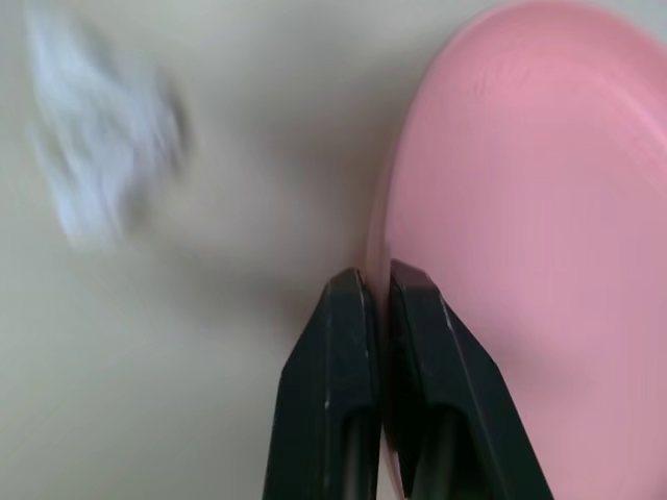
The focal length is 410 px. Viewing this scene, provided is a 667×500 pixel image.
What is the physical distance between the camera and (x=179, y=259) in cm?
11.9

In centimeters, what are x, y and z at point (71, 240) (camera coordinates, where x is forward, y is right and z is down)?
(11.2, -7.1, -0.3)

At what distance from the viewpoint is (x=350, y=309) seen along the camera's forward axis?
70 millimetres

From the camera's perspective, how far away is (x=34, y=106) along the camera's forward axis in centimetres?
11.3

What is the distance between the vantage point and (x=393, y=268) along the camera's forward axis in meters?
0.08

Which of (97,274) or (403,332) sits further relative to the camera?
(97,274)

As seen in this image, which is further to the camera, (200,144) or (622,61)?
(622,61)

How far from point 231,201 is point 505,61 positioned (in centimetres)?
9.9

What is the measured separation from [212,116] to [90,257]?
0.182 ft

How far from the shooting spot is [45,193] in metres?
0.11

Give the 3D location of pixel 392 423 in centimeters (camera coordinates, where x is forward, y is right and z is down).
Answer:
(7.0, 1.1, 3.0)

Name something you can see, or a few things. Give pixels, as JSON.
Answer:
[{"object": "pink plate", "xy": [521, 208]}]

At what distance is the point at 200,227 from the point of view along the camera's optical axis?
0.12 metres

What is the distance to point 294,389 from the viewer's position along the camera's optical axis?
0.06 meters

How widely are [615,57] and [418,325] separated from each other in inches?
6.02

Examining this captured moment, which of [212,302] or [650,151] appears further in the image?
[650,151]

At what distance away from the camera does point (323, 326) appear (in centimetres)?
6.8

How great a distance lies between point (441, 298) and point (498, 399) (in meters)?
0.02
